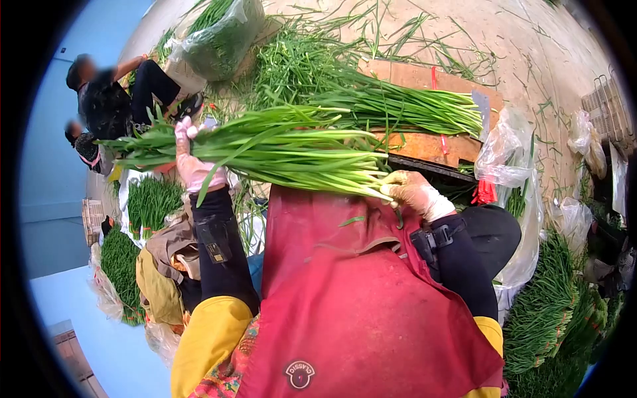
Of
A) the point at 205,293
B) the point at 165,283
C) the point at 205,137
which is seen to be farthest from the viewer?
the point at 165,283

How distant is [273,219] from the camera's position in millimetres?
401

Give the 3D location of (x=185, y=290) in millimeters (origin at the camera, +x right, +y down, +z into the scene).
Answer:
(-610, 381, 627)

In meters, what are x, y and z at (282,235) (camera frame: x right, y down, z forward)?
(-0.098, 0.073, 0.399)

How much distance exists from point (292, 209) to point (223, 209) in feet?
0.487

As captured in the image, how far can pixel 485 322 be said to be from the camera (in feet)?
0.604

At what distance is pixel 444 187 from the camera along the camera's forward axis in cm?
64.9

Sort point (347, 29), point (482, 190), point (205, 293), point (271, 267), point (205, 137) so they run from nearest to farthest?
point (205, 137) → point (205, 293) → point (271, 267) → point (482, 190) → point (347, 29)

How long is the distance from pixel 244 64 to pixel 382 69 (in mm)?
906

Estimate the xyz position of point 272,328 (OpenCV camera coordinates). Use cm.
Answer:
(-6.8, 14.7, 19.2)

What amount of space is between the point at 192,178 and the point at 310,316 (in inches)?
9.71

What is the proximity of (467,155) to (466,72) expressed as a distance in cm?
59.8

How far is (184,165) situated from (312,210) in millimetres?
249

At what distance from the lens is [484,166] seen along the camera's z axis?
427 millimetres

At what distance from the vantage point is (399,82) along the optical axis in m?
0.510

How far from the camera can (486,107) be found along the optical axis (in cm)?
44.9

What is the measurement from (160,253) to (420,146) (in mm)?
1037

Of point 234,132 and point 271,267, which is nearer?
point 234,132

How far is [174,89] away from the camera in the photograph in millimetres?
833

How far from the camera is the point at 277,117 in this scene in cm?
34.8

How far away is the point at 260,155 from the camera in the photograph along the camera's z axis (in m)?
0.298

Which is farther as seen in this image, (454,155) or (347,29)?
(347,29)

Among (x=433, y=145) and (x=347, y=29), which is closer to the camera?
(x=433, y=145)
